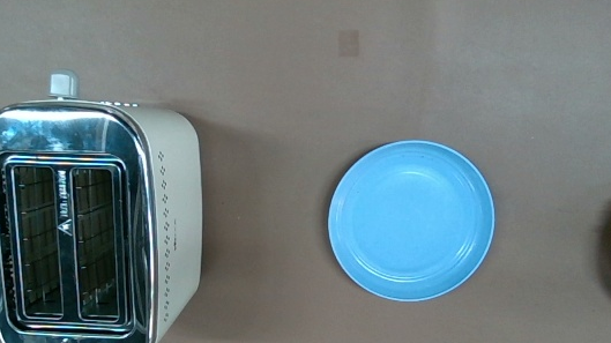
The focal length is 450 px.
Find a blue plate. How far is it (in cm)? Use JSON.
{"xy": [411, 218], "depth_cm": 55.3}
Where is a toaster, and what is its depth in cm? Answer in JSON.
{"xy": [92, 186], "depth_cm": 40.4}
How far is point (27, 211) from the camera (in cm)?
39.8
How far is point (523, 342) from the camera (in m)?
0.581
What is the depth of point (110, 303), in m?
0.422
